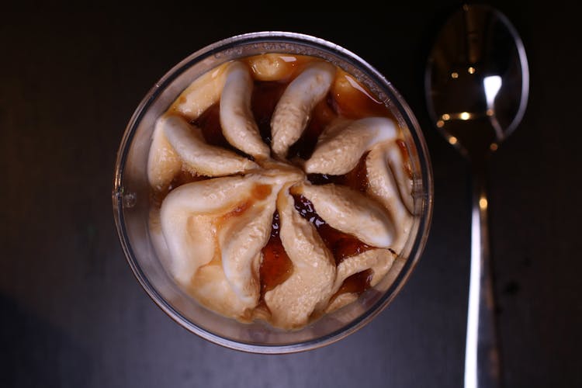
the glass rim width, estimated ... 9 cm.
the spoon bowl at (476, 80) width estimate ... 3 cm.
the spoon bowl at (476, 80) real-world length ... 5 cm.
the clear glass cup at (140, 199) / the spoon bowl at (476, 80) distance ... 11 cm.
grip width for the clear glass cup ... 9 cm.
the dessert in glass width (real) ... 8 cm.
